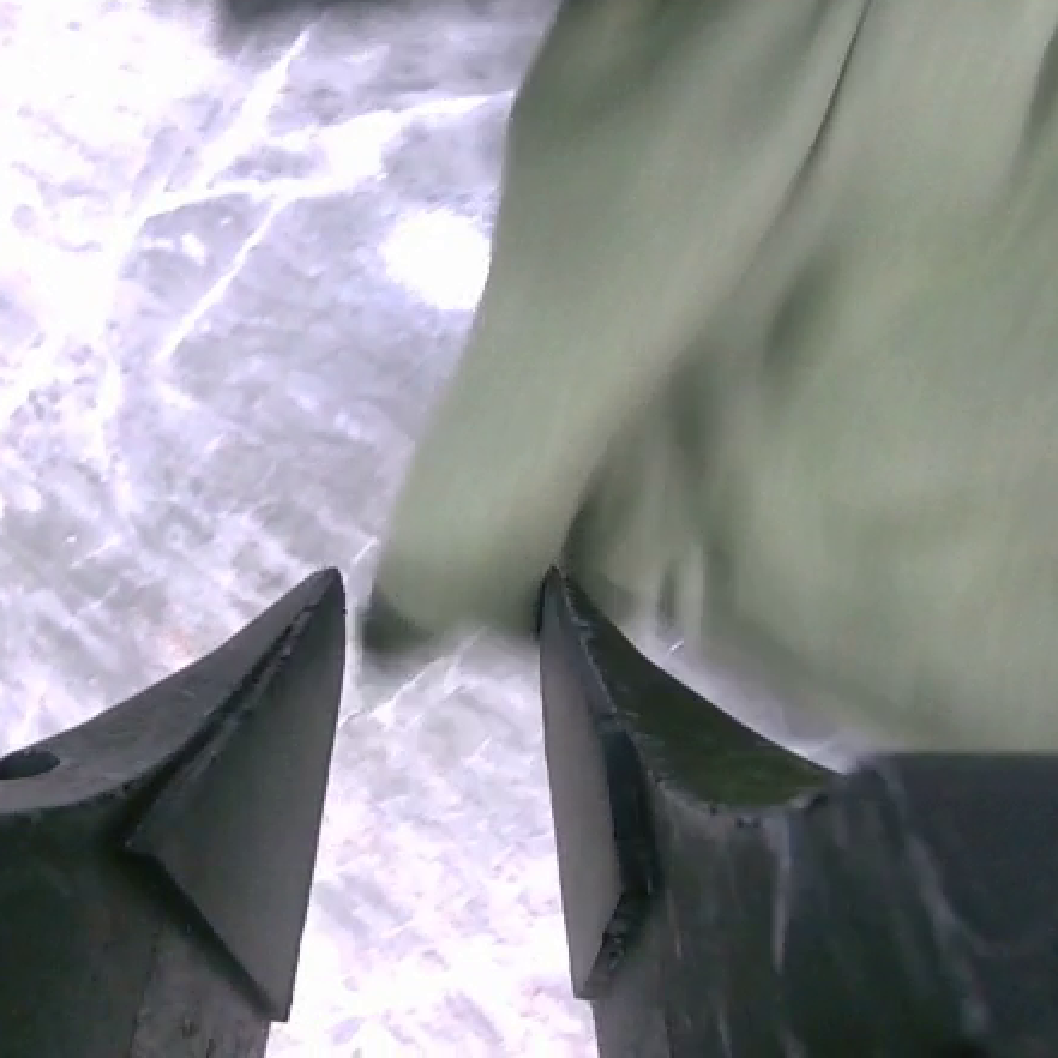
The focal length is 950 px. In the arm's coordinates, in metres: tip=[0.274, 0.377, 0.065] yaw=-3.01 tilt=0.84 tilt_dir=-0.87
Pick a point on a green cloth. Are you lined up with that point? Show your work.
Green cloth: at (845, 351)
Spot straight below the gripper: (507, 561)
Error right in the picture: about 0.050 m
Error up in the picture: about 0.037 m
Picture right, in the arm's axes = (cos(yaw), sin(yaw)) = (cos(-3.01), sin(-3.01)) = (-0.991, -0.131)
Picture up, in the arm's axes = (-sin(yaw), cos(yaw)) = (0.131, -0.991)
Move = error right * picture right + error up * picture up = 0.050 * (-0.991, -0.131) + 0.037 * (0.131, -0.991) = (-0.045, -0.043) m
Target = tip + move = (0.274, 0.377) + (-0.045, -0.043) = (0.229, 0.334) m
Length of the move = sqrt((-0.045)^2 + (-0.043)^2) = 0.062 m
Lined up (within 0.02 m)? 0.062 >= 0.02, so no
